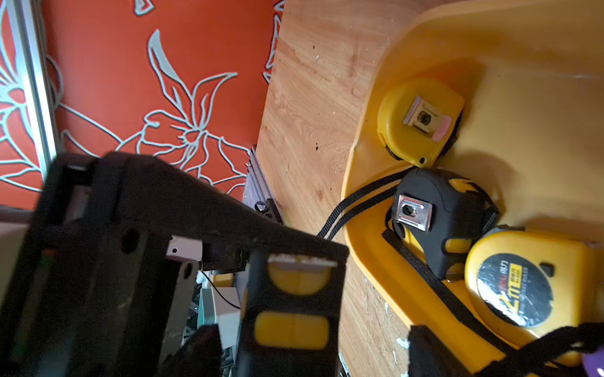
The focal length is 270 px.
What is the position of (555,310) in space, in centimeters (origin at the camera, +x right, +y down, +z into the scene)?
(12.1, 5.4, 12.0)

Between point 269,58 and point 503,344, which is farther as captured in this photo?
point 269,58

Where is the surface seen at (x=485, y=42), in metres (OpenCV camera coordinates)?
(0.110, -0.082, 0.153)

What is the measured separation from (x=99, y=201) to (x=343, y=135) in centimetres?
29.1

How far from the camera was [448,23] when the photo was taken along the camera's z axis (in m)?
0.149

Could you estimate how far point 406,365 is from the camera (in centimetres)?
23.5

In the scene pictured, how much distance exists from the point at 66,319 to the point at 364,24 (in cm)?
34.9

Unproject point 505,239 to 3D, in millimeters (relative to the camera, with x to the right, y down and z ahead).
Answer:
(111, 26, 140)

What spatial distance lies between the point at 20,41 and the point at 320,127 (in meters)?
0.530

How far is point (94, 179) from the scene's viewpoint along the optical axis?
0.287ft

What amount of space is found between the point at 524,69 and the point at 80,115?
2.446 feet

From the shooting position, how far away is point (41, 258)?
85 mm

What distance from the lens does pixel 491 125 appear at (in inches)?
6.92

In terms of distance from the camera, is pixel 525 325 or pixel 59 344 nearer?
pixel 59 344

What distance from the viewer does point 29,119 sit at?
1.843 ft

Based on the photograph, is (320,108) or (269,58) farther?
(269,58)

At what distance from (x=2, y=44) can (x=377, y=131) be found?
0.666 meters

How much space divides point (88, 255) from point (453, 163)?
218 mm

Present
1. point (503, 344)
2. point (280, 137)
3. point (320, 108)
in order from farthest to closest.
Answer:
point (280, 137) → point (320, 108) → point (503, 344)

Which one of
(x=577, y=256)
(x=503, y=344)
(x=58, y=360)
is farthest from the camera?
(x=503, y=344)

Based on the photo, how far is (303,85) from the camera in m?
0.461

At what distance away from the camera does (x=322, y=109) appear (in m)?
0.400

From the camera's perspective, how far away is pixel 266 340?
8.4cm
